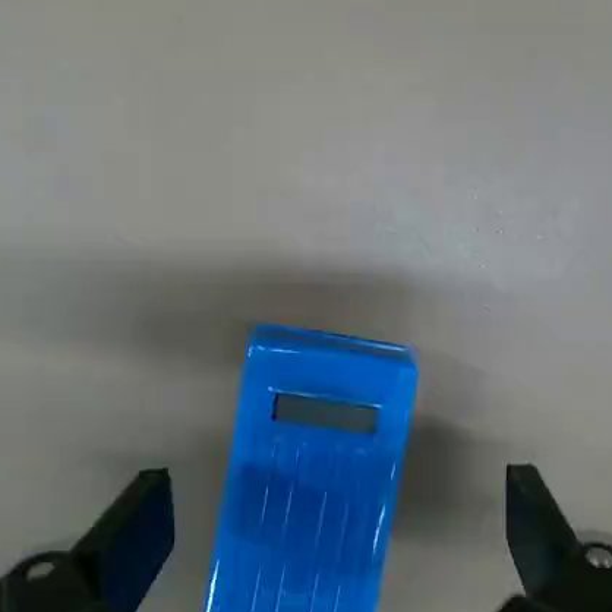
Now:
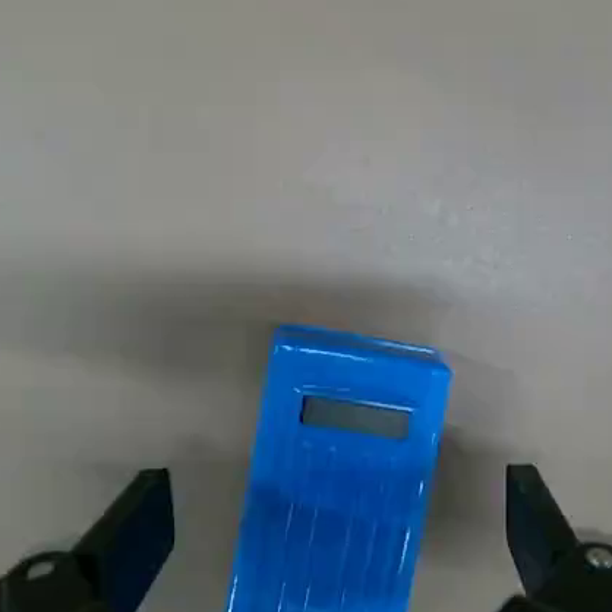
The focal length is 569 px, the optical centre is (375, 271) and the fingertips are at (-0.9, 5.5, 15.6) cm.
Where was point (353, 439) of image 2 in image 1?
[323, 434]
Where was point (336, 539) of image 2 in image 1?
[308, 528]
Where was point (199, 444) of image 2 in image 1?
[192, 433]
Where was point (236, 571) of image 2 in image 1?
[216, 560]
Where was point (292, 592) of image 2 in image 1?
[268, 578]
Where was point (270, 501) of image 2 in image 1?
[245, 493]
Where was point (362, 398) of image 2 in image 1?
[331, 396]
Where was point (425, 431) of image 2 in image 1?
[393, 425]
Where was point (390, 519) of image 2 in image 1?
[360, 508]
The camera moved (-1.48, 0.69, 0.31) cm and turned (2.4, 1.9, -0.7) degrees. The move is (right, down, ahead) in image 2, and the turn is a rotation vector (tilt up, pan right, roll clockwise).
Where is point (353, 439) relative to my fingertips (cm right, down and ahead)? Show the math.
Same point in image 1: (323, 434)
Lens distortion: small
Corrected for the turn = (323, 434) rotated by (-2.4, -1.9, 0.7) degrees = (301, 460)
Disparity in x = 301 - 353 = -52 px
Pixels from centre = 301 - 375 = -74 px
Depth = (focal length * move right - pixels from centre * move ahead) / disparity = (569 * (-1.48) - (-74) * 0.31) / (-52) = (-842.12 - (-22.94)) / (-52) = -819.18 / (-52) = 15.8 cm
Right of the camera = (x - centre x) * depth / focal length = (353 - 375) * 15.8 / 569 = -0.6 cm
Down from the camera = (y - centre y) * depth / focal length = (439 - 271) * 15.8 / 569 = 4.7 cm
Offset = (right, down, depth) - fingertips = (-0.6, 4.7, 15.8) - (-0.9, 5.5, 15.6) = (0.3, -0.8, 0.2) cm
Would closing now pinch that exact spot? yes
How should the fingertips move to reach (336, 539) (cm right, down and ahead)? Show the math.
Same point in image 1: (308, 528)
Lens distortion: small
Corrected for the turn = (308, 528) rotated by (-2.4, -1.9, 0.7) degrees = (284, 558)
Disparity in x = 284 - 336 = -52 px
Pixels from centre = 284 - 375 = -91 px
Depth = (focal length * move right - pixels from centre * move ahead) / disparity = (569 * (-1.48) - (-91) * 0.31) / (-52) = (-842.12 - (-28.21)) / (-52) = -813.91 / (-52) = 15.7 cm
Right of the camera = (x - centre x) * depth / focal length = (336 - 375) * 15.7 / 569 = -1.1 cm
Down from the camera = (y - centre y) * depth / focal length = (539 - 271) * 15.7 / 569 = 7.4 cm
Offset = (right, down, depth) - fingertips = (-1.1, 7.4, 15.7) - (-0.9, 5.5, 15.6) = (-0.2, 1.9, 0.1) cm
Would closing now pinch that exact spot? no
